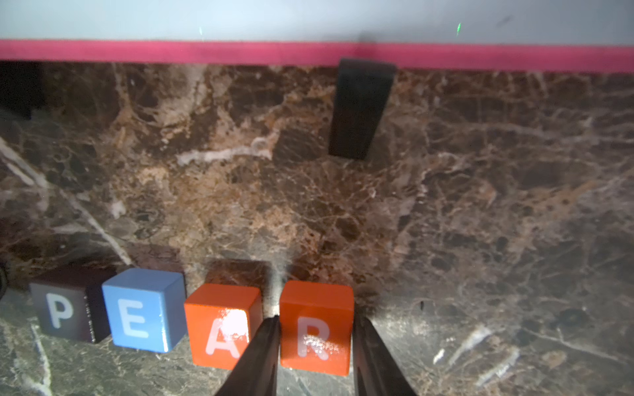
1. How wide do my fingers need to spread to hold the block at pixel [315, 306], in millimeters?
Roughly 28 mm.
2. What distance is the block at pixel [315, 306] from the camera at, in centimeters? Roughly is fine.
Close to 9 cm.
